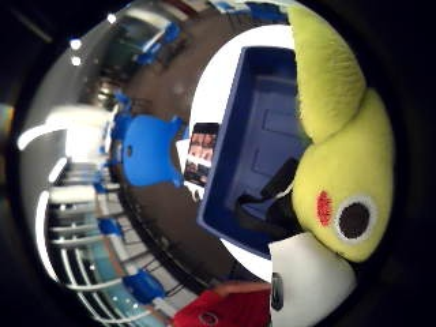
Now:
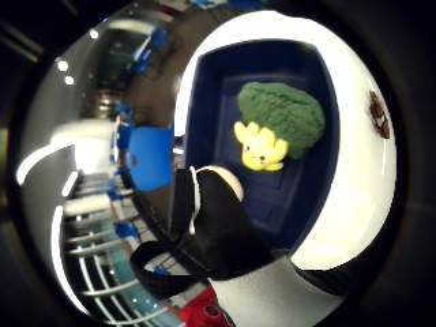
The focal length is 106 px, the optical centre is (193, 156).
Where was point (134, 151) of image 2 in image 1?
[131, 141]
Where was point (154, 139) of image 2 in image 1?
[157, 131]
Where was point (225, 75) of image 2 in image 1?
[259, 72]
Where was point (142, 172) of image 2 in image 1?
[138, 165]
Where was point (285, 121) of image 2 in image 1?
moved
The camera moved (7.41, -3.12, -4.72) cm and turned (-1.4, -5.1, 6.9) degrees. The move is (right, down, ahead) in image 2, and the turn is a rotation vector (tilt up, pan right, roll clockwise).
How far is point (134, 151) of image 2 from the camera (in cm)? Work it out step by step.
In image 1: (131, 141)
Lens distortion: too large to triangulate
Estimated depth ≈ 67.2 cm
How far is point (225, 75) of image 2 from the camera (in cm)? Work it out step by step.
In image 1: (259, 72)
Lens distortion: too large to triangulate
Estimated depth ≈ 21.8 cm
